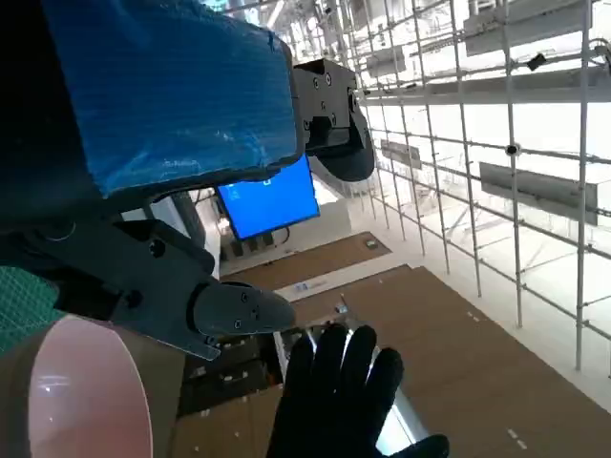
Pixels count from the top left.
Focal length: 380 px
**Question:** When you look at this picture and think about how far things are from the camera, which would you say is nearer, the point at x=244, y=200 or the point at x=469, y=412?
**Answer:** the point at x=244, y=200

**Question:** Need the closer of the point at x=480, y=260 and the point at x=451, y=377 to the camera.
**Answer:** the point at x=451, y=377

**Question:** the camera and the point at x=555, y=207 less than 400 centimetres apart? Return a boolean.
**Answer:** true

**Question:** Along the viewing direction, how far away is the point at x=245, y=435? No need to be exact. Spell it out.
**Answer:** two hundred thirteen centimetres

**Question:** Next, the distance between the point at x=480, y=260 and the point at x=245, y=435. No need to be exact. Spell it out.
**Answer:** two hundred forty-nine centimetres

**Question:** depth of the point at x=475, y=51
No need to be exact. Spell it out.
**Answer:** two hundred ninety centimetres

